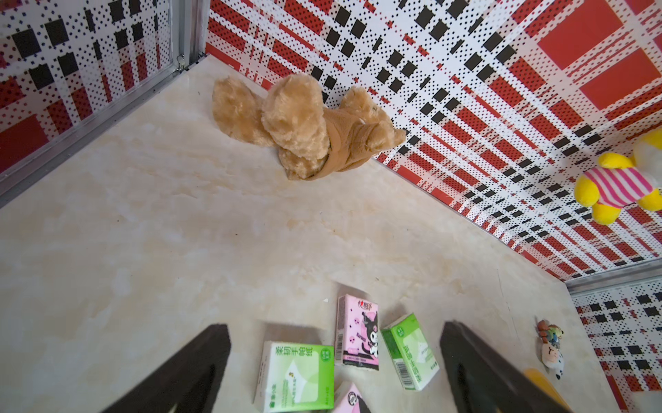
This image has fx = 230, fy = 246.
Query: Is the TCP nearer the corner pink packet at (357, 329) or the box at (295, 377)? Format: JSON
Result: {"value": "box"}
